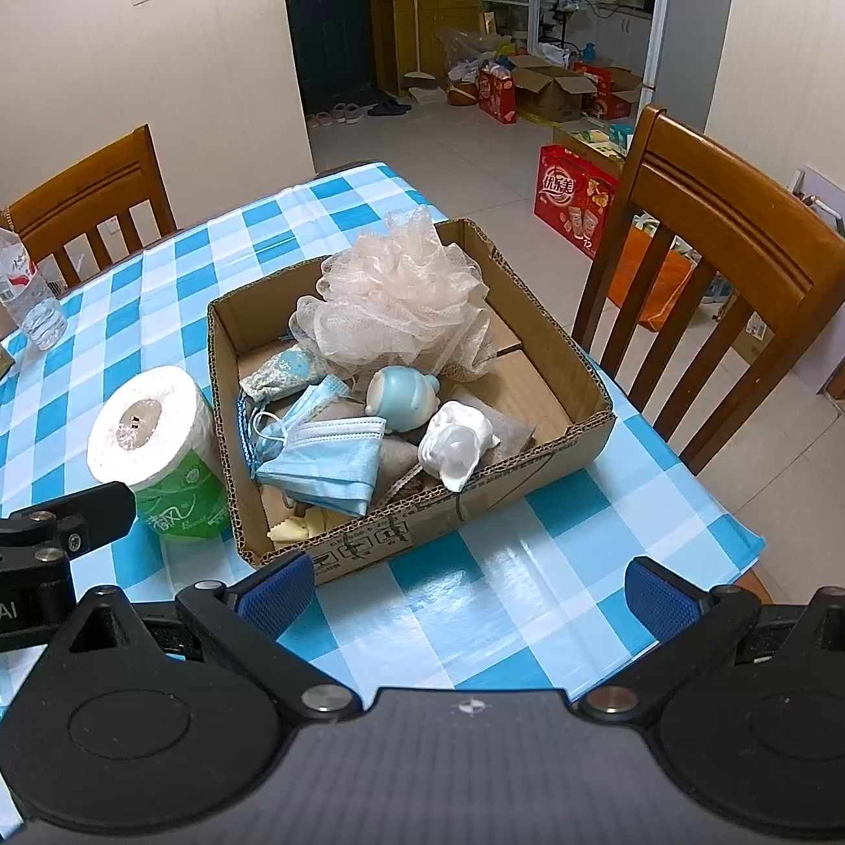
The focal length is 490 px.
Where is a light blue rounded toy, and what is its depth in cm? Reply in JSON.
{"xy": [401, 398], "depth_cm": 31.7}
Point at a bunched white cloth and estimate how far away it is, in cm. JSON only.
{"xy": [455, 444], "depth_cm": 27.7}
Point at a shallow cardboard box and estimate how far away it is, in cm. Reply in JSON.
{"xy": [553, 364], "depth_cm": 36.8}
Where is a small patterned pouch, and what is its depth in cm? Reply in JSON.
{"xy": [285, 374], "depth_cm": 36.3}
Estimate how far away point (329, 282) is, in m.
0.33
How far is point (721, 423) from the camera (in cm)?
58.3
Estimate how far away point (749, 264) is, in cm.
48.9
